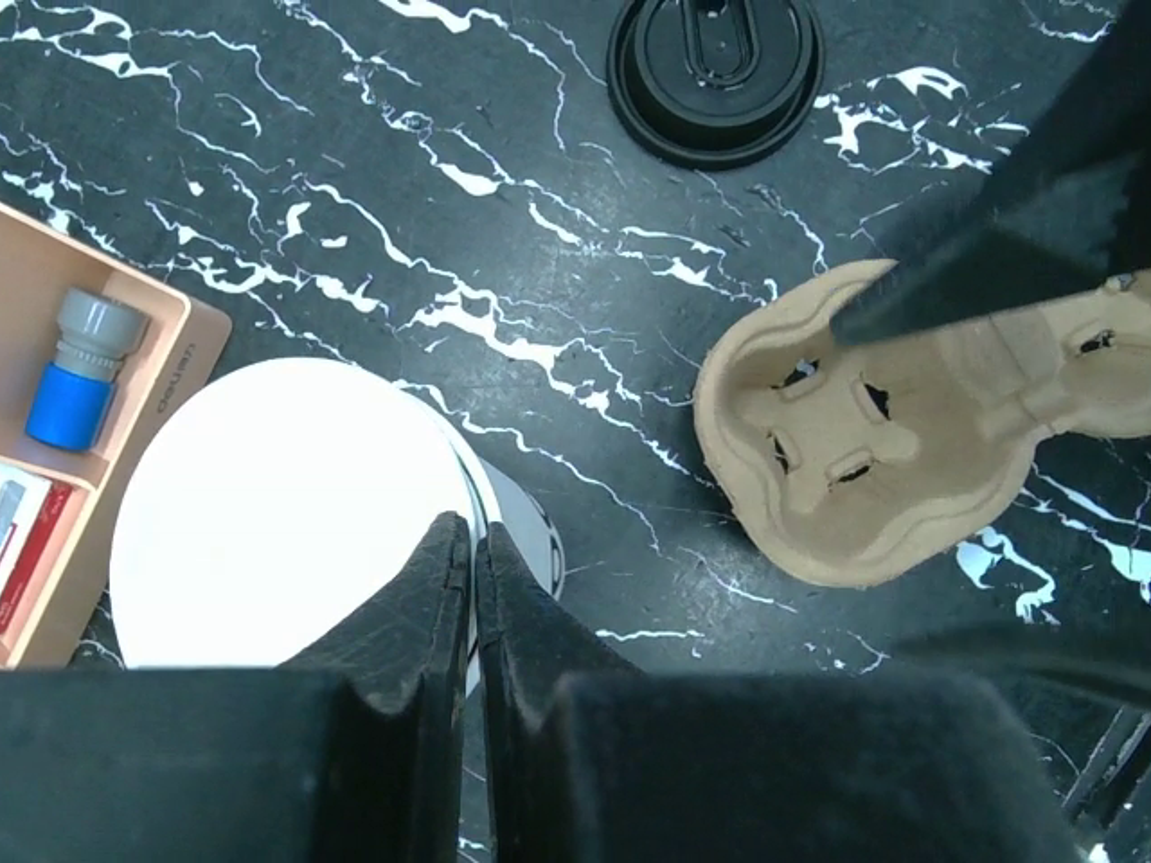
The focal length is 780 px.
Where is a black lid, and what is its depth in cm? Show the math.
Position in the image: (713, 58)
Endpoints: (608, 84), (819, 84)
Size in the image = 819 - 608 = 211 px
True size ≈ 8.6 cm
Distance = focal length · true size / size in the image = 780 · 8.6 / 211 = 31.8 cm
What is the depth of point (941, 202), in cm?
32.0
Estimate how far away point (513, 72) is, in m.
0.334
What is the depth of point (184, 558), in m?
0.161
